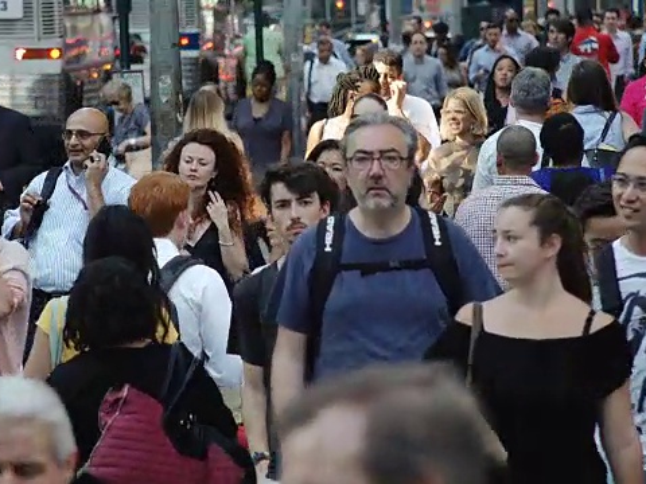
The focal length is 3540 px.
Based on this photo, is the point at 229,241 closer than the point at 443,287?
No

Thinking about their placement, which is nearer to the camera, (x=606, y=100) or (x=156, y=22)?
(x=606, y=100)

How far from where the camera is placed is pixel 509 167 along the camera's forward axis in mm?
15365

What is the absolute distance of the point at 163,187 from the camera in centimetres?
1372

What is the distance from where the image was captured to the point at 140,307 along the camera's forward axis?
10.0 meters

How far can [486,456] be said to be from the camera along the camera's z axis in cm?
400

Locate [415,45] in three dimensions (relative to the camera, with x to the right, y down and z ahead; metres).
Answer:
(1.09, -2.33, 41.87)

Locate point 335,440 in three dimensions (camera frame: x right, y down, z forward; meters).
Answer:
(0.01, 0.22, 3.85)

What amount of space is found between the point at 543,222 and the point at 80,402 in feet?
4.72

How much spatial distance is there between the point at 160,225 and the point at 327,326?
11.4 ft

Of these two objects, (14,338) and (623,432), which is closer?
(623,432)

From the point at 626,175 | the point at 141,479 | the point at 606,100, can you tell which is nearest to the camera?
the point at 141,479

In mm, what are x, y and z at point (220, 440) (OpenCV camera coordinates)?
(-287, 552, 9860)

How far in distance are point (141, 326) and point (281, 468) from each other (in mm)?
5897

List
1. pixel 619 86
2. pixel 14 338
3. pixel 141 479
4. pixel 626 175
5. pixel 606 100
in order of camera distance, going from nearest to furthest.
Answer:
1. pixel 141 479
2. pixel 626 175
3. pixel 14 338
4. pixel 606 100
5. pixel 619 86

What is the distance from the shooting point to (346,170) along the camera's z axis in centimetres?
1089

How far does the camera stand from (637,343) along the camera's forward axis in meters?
10.9

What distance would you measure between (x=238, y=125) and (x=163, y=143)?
701 millimetres

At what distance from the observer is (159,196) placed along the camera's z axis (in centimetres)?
1372

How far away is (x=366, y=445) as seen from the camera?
383 cm

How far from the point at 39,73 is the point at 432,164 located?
15.6 metres

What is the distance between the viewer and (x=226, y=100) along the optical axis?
47.9 metres

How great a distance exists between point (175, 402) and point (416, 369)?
5.62 meters
